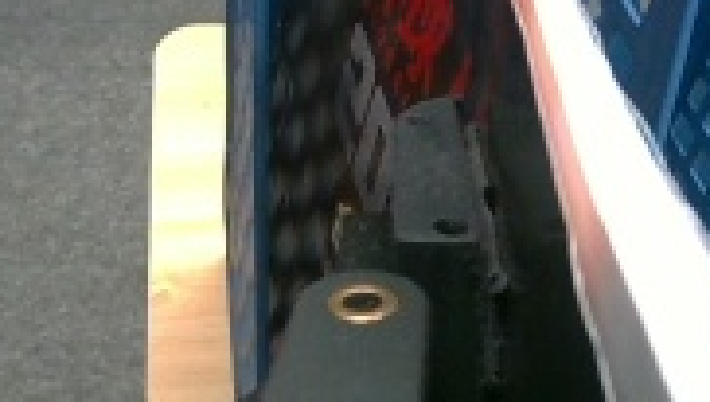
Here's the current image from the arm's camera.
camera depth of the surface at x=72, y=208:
1127 millimetres
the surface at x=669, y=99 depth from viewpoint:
169 millimetres
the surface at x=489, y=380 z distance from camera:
85 millimetres
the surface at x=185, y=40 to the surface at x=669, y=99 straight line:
336 millimetres
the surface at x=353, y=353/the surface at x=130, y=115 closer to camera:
the surface at x=353, y=353
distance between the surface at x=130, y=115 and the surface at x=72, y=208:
176 millimetres
